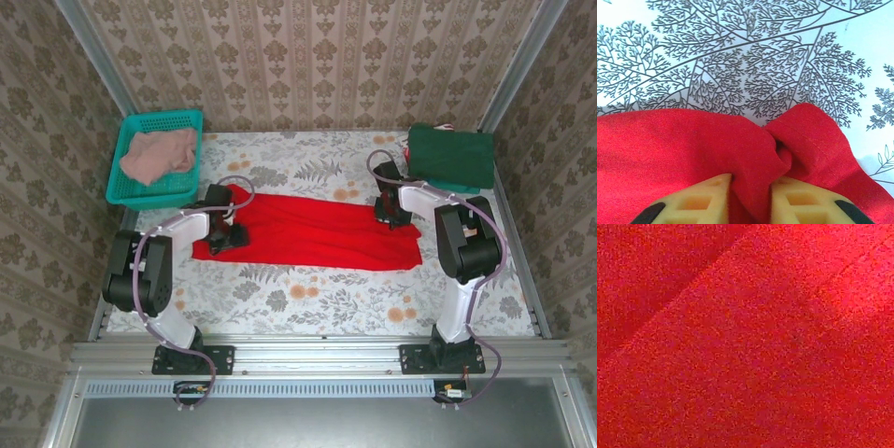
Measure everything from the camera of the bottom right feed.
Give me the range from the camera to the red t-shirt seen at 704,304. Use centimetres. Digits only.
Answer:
7.9
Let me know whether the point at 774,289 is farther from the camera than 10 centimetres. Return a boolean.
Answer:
false
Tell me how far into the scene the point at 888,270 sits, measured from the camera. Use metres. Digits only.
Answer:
0.075
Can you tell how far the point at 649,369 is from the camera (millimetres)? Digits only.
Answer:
80
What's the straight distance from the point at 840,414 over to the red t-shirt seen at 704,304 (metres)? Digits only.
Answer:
0.034
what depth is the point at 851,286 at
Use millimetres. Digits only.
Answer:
76
